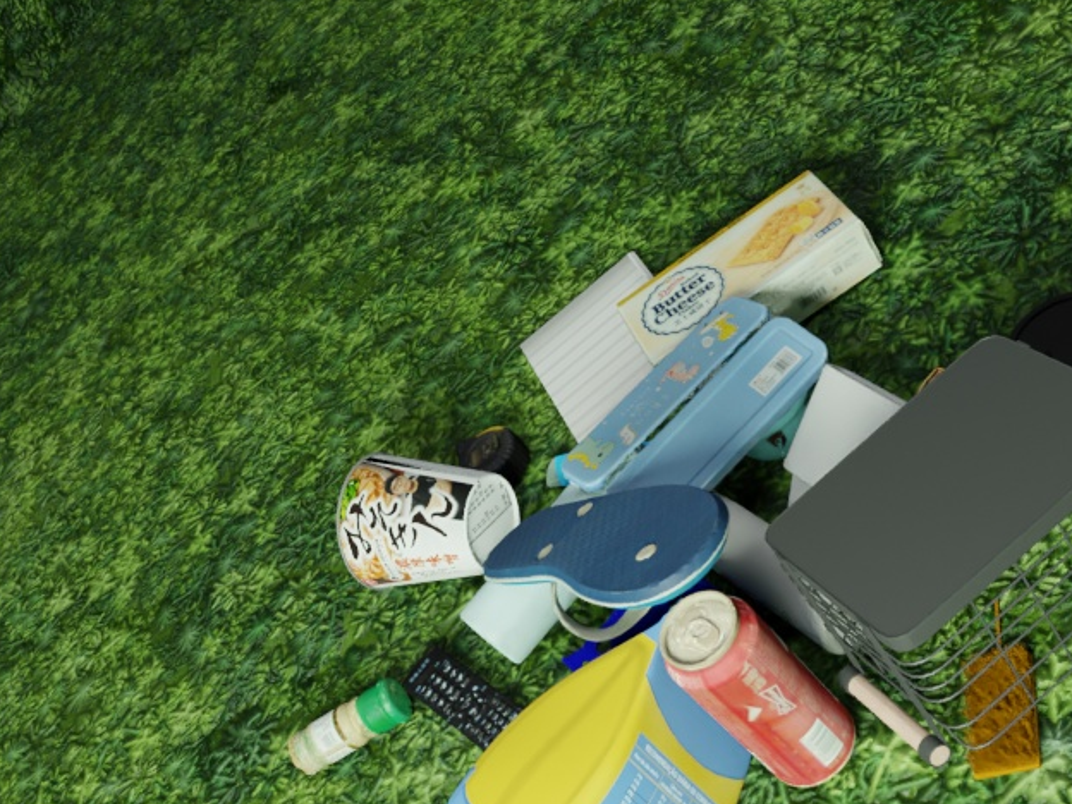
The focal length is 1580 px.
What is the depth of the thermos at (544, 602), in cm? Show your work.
Opposite edges: (506, 437), (506, 658)
True size across the view ≈ 18.1 cm
Apparent size = 658 - 437 = 221 px
Depth = focal length * true size / apparent size = 1580 * 18.1 / 221 = 129.4 cm
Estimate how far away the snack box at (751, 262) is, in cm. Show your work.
Opposite edges: (648, 357), (854, 213)
True size across the view ≈ 21.4 cm
Apparent size = sqrt((854 - 648)^2 + (357 - 213)^2) = 251 px
Depth = focal length * true size / apparent size = 1580 * 21.4 / 251 = 134.7 cm
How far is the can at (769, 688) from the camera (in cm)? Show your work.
Opposite edges: (673, 605), (840, 771)
True size across the view ≈ 15.3 cm
Apparent size = sqrt((840 - 673)^2 + (771 - 605)^2) = 235 px
Depth = focal length * true size / apparent size = 1580 * 15.3 / 235 = 102.9 cm
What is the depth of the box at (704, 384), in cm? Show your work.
Opposite edges: (601, 494), (792, 320)
True size across the view ≈ 20.1 cm
Apparent size = sqrt((792 - 601)^2 + (494 - 320)^2) = 258 px
Depth = focal length * true size / apparent size = 1580 * 20.1 / 258 = 123.1 cm
